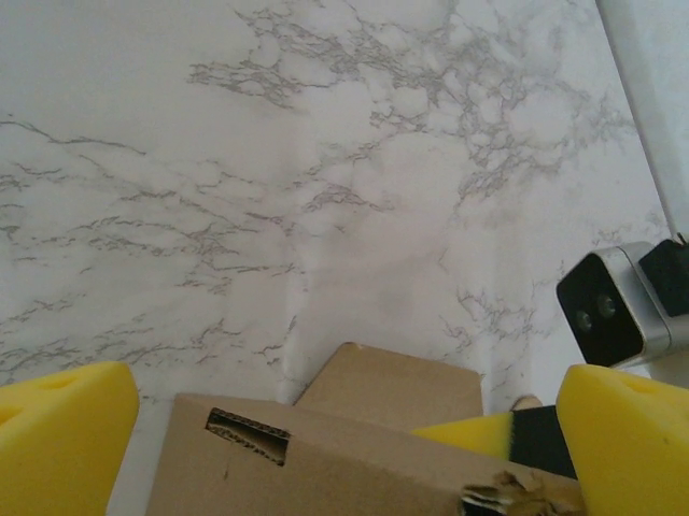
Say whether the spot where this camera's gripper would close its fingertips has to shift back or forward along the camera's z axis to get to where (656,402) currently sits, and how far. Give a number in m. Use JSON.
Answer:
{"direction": "back", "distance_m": 0.022}

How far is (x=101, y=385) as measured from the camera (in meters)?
0.082

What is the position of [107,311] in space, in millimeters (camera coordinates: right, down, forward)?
(-101, 23, 178)

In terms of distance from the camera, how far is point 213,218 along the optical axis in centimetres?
21.1

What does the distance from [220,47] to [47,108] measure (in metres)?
0.093

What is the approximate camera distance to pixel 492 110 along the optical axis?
1.192 feet

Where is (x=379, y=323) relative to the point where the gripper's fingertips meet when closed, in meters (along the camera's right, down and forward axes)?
(0.021, 0.011, 0.160)

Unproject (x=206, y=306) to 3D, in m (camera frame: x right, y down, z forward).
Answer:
(-0.066, 0.024, 0.201)

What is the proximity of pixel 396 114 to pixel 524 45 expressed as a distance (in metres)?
0.216

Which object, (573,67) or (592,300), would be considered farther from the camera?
(573,67)

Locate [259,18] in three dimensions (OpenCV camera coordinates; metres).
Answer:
(-0.049, -0.141, 0.249)

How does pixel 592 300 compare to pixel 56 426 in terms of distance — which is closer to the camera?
pixel 56 426

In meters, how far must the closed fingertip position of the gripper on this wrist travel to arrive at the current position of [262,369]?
0.126

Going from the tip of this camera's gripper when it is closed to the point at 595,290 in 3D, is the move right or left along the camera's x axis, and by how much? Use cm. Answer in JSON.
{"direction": "right", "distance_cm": 9.8}

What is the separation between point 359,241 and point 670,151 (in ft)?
1.770

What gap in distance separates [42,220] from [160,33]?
0.368 feet

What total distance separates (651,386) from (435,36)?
0.330 meters

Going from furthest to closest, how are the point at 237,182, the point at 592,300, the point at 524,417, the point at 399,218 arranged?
the point at 399,218, the point at 237,182, the point at 592,300, the point at 524,417

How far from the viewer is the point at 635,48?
56.0 centimetres

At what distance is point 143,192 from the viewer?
0.195m

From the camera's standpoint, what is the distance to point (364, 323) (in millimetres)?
250

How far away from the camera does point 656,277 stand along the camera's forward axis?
0.148m

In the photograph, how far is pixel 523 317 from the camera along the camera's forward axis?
333mm

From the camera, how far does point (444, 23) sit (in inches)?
13.71

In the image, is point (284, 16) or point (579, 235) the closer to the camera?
point (284, 16)

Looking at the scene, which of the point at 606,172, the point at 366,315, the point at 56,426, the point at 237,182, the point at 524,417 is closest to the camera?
the point at 56,426

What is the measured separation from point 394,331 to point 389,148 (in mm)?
122
